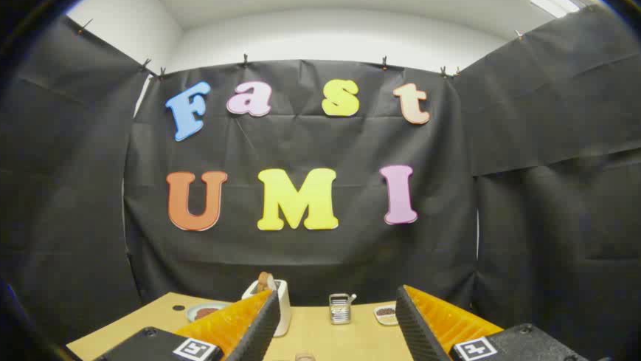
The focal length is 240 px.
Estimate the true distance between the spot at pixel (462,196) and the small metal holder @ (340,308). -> approx. 82.5 centimeters
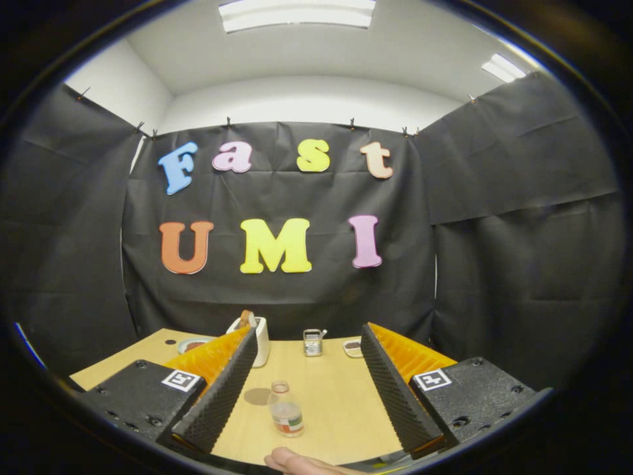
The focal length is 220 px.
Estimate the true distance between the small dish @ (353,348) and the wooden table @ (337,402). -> approx. 34.8 centimeters
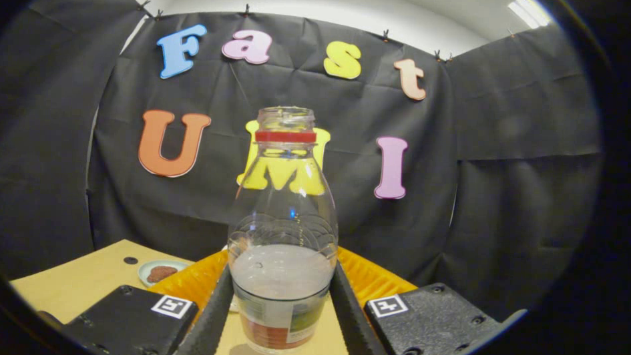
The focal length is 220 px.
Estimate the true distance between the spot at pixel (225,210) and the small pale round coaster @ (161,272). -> approx. 36.9 centimeters
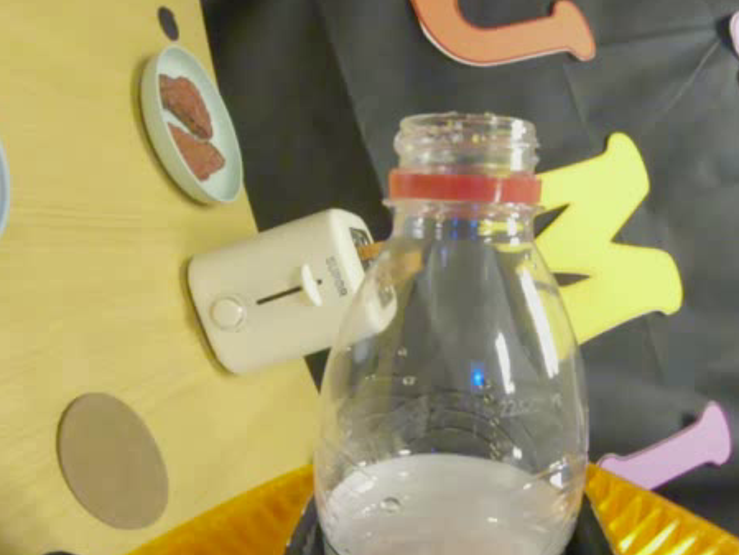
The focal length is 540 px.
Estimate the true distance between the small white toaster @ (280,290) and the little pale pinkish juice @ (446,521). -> approx. 40.6 centimeters
